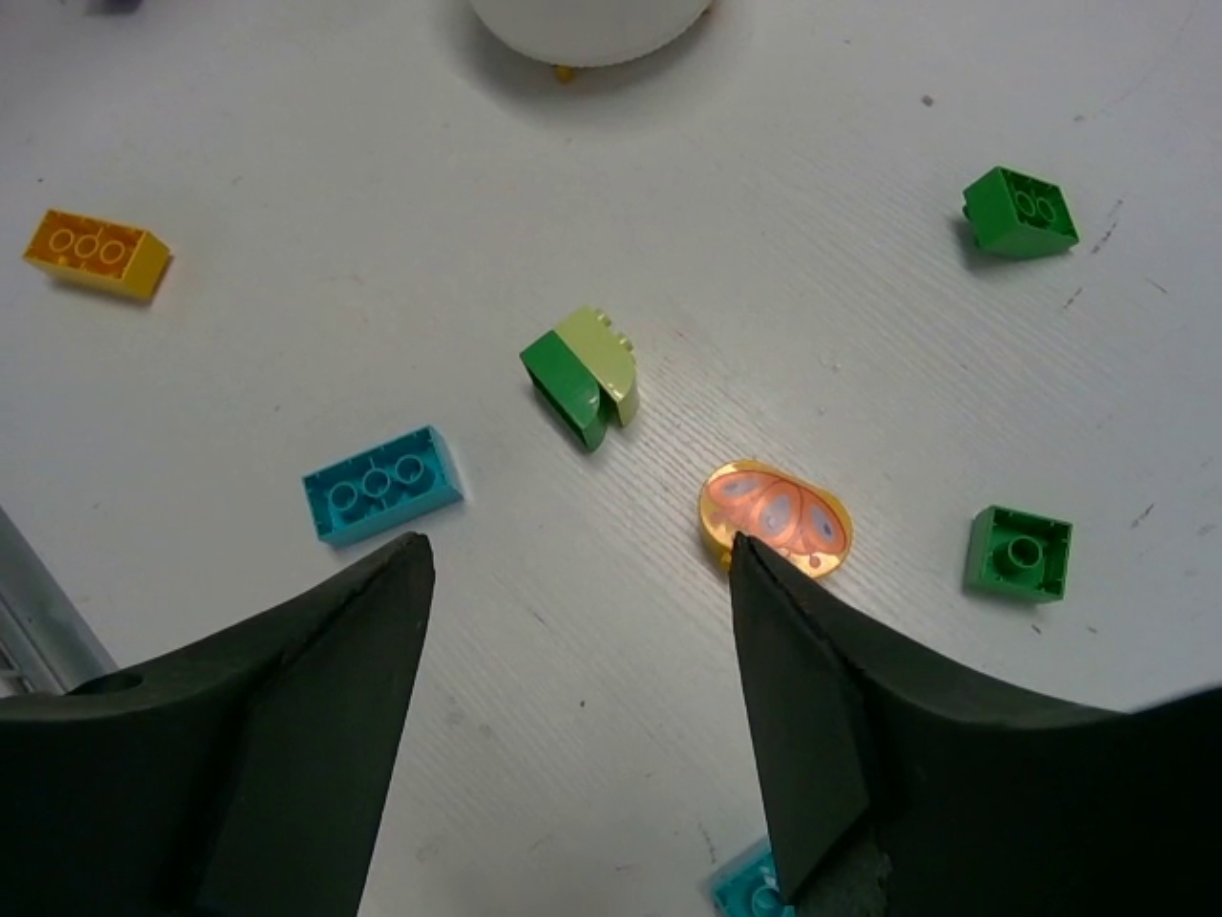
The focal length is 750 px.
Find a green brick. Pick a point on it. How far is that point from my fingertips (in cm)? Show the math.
Where the fingertips would meet: pixel (580, 553), depth ≈ 14.9 cm
Green brick: pixel (1020, 549), depth ≈ 30.4 cm
Forward = object depth − fingertip depth = 30.4 − 14.9 = 15.5 cm
Right of the fingertips ≈ 17.4 cm
Down from the fingertips ≈ 1.6 cm
Straight-line distance = √(forward² + right² + down²) = √(15.5² + 17.4² + 1.6²) = 23.4 cm
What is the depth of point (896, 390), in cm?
34.3
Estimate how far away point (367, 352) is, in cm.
37.8
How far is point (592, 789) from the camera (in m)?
0.31
